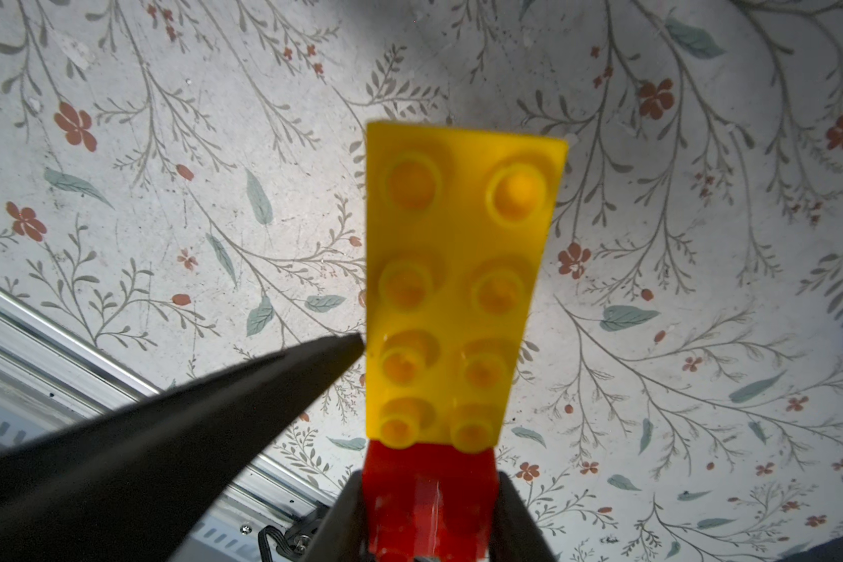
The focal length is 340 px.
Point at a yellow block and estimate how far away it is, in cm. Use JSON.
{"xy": [462, 190], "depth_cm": 5.6}
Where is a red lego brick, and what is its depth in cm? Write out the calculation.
Pixel: (428, 487)
Edge pixels: (366, 504), (492, 512)
Apparent size = √((492 − 366)² + (512 − 504)²) = 126 px
Physical size ≈ 3.0 cm
Depth = focal length × physical size / apparent size = 340 × 3.0 / 126 = 8.1 cm
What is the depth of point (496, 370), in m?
0.07
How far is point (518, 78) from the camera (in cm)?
14.8
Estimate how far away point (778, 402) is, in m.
0.23
